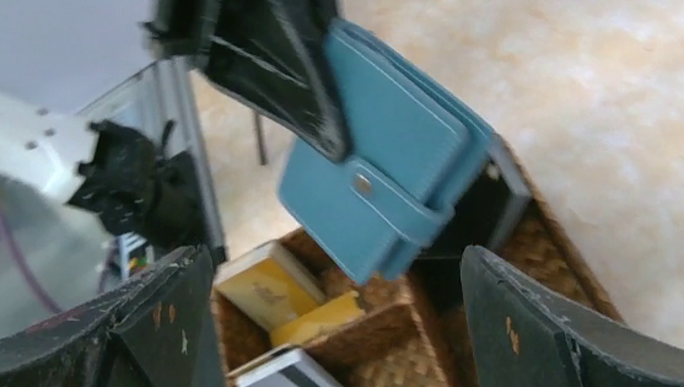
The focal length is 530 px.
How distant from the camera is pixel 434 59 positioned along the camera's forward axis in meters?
0.557

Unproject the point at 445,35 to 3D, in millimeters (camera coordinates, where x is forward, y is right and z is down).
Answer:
(566, 111, -170)

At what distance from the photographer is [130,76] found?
791 millimetres

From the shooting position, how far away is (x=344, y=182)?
24.9 cm

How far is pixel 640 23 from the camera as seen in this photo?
47.2cm

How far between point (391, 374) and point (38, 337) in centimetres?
37.0

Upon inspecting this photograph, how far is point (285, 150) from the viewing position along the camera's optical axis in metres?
0.587

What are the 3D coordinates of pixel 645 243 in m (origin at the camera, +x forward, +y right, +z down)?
(0.388, 0.223, 0.037)

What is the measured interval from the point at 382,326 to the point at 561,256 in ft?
0.484

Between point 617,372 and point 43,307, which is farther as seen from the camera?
point 43,307

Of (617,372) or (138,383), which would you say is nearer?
(617,372)

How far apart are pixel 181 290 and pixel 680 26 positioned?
0.499 meters

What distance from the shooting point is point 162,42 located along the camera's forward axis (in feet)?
0.770

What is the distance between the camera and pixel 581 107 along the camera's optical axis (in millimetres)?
460

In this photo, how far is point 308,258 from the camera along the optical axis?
0.469 m

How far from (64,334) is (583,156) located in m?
0.434

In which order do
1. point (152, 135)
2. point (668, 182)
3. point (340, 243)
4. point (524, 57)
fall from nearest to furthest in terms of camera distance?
point (340, 243) → point (668, 182) → point (524, 57) → point (152, 135)

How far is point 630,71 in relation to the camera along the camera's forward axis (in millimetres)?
455

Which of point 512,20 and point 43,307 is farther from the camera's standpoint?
point 43,307

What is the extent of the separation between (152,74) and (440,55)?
17.17 inches

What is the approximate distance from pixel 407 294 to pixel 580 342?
28.2cm

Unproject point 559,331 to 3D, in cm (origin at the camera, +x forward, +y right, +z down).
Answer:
(8.8, 3.6, 2.3)

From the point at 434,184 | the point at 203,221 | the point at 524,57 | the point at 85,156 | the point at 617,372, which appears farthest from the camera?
the point at 203,221
